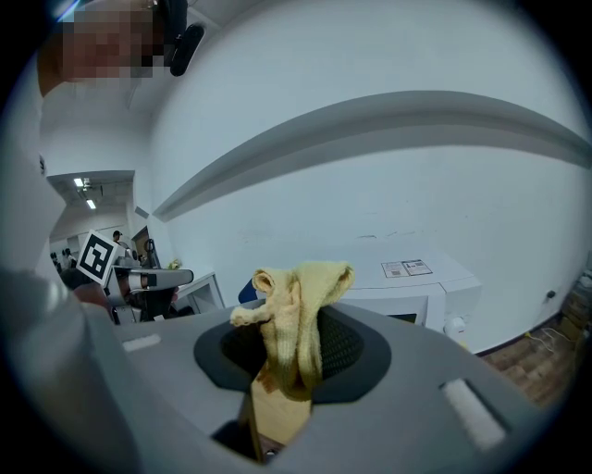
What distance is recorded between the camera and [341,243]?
0.610m

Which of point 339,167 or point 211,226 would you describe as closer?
point 339,167

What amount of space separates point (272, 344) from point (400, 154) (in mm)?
685

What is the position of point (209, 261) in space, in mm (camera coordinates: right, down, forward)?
(-770, 251, 1113)

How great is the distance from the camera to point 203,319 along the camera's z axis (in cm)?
6.2

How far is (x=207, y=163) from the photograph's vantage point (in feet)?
2.153

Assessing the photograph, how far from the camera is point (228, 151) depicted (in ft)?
1.902

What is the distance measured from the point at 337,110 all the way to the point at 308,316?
61.0 cm

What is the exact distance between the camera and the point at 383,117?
1.387 feet

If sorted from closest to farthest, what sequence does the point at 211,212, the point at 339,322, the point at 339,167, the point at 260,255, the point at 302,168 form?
the point at 339,322
the point at 339,167
the point at 302,168
the point at 260,255
the point at 211,212

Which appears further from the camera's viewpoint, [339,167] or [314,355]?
[339,167]

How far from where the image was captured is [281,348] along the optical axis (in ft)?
0.245

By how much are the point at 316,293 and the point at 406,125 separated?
0.719 meters

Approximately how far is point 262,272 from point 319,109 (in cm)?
55.6

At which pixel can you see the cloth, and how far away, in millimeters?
[299, 315], 78 millimeters

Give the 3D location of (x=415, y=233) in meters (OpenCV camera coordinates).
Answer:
(0.489, 0.002, 0.468)

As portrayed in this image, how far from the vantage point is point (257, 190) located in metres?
0.750

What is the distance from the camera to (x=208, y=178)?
85.0 cm
